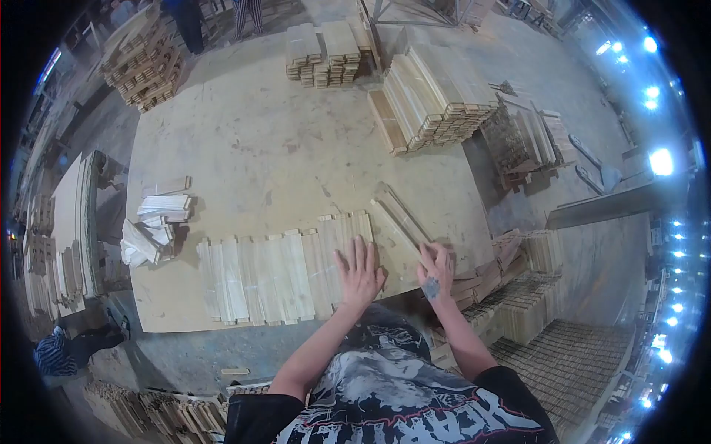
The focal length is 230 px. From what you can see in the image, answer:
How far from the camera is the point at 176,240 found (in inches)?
21.39

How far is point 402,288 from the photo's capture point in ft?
1.961

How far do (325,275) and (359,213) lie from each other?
189 millimetres

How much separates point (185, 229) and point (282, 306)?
1.231ft

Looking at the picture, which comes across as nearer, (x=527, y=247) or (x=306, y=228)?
(x=306, y=228)

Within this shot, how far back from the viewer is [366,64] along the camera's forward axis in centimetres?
65.4

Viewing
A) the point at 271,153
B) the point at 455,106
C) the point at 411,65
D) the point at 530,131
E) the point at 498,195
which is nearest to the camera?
the point at 455,106

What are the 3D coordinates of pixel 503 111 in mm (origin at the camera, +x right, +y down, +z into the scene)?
(1141, -879, 1295)

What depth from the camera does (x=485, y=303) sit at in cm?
127.7

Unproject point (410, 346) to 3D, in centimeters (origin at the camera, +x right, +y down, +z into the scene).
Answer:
(14.0, 29.6, 49.6)

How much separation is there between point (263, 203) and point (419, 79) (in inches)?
20.88

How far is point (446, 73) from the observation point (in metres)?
0.440

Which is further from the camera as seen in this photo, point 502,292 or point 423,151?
point 502,292

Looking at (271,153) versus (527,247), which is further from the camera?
(527,247)

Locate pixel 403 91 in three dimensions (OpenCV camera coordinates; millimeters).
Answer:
(132, -359, 519)

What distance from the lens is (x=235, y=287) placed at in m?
0.539

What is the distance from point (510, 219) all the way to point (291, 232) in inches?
72.36

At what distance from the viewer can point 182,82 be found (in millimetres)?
582

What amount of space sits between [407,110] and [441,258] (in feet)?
1.304

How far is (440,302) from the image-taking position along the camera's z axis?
50.5 centimetres

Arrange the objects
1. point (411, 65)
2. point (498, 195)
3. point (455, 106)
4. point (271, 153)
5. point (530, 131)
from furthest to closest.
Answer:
point (498, 195) → point (530, 131) → point (271, 153) → point (411, 65) → point (455, 106)

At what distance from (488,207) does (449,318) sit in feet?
4.933

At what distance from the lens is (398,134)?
24.16 inches
